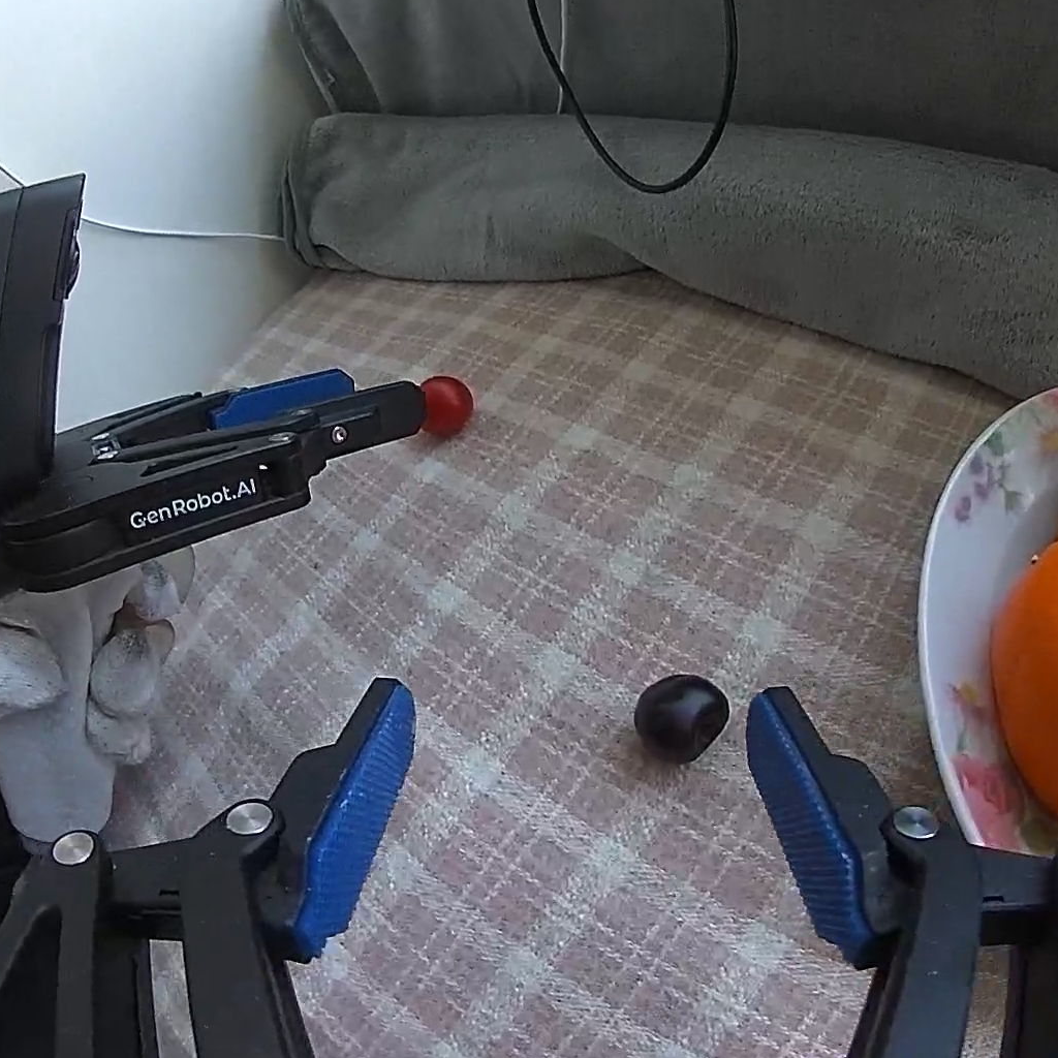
- Given the dark cherry, is the floral plate near (963, 521) left or right of it in the image?
A. right B. left
- A
- Would you say the dark cherry is wider than 4 centimetres?
A. Yes B. No
- B
- Vertically in the image, from the floral plate near (963, 521) to the dark cherry: up or down?
A. down B. up
- A
